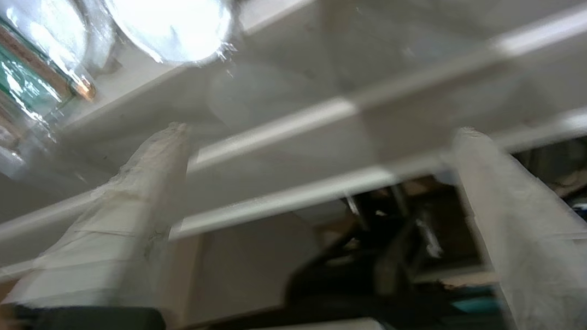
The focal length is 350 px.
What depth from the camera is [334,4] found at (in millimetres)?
324

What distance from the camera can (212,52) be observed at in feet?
1.100

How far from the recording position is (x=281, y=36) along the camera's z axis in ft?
1.164

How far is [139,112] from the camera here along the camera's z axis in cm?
46.8

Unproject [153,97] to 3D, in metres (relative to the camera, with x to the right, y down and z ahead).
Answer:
(-0.177, -0.086, 0.445)

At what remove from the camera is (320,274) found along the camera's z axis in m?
0.599

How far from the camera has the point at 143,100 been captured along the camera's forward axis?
45.0cm

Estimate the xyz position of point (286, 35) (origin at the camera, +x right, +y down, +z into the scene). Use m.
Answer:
(-0.007, -0.130, 0.353)

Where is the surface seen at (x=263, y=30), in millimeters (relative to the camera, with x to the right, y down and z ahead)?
(-31, -136, 353)

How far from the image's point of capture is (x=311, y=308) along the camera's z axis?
49.6 cm

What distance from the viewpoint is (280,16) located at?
338 mm

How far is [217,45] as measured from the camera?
1.077 feet
